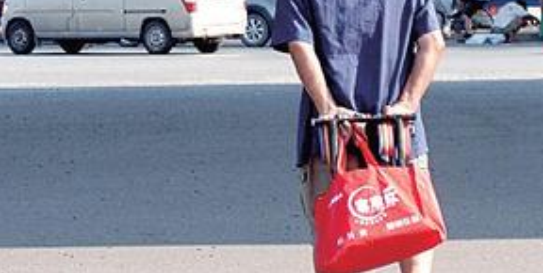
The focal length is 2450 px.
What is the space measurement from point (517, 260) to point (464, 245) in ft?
2.18

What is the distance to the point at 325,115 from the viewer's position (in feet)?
27.6

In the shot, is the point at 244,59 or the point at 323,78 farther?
the point at 244,59

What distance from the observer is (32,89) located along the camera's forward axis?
2627 cm

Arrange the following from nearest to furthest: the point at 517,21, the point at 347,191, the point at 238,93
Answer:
the point at 347,191
the point at 238,93
the point at 517,21

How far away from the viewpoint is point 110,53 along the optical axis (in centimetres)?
3790

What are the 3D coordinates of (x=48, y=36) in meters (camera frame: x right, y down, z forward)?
(-3.49, -1.56, 38.45)

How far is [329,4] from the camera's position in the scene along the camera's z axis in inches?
335

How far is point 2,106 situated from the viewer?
23.3m

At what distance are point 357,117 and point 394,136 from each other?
15 cm

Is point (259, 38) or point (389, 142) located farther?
point (259, 38)

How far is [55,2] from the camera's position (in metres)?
38.4

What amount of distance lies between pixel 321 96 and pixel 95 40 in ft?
98.9

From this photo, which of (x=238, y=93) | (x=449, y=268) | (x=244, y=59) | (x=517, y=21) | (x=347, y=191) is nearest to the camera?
(x=347, y=191)

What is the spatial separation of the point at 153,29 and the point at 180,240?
24971 mm

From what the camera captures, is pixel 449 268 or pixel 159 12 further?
pixel 159 12

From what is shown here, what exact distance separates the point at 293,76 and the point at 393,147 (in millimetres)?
19702

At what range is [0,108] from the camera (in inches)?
907

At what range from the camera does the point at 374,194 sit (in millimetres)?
8260

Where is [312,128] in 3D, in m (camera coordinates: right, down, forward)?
(0.14, -0.03, 8.59)

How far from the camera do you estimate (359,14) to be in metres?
8.54

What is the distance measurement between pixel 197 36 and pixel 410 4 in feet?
93.7

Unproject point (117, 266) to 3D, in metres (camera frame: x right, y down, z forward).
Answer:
(-0.74, 0.63, 11.86)
